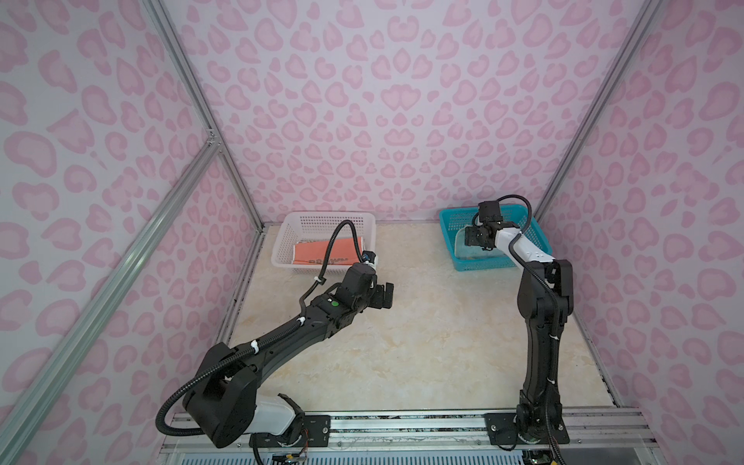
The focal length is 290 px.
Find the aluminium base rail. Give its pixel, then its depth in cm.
(592, 435), 74.3 cm
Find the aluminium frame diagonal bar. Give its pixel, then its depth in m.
(210, 146), 0.904 m
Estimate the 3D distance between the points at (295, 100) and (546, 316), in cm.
89.5
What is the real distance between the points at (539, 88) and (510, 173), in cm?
30.2
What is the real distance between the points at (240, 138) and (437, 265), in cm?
81.9
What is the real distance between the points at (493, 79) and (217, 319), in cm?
116.5
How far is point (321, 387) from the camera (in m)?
0.822
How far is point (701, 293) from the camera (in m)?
0.635
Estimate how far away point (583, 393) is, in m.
0.809
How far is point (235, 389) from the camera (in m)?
0.411
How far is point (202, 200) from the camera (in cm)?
91.3
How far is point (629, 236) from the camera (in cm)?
81.5
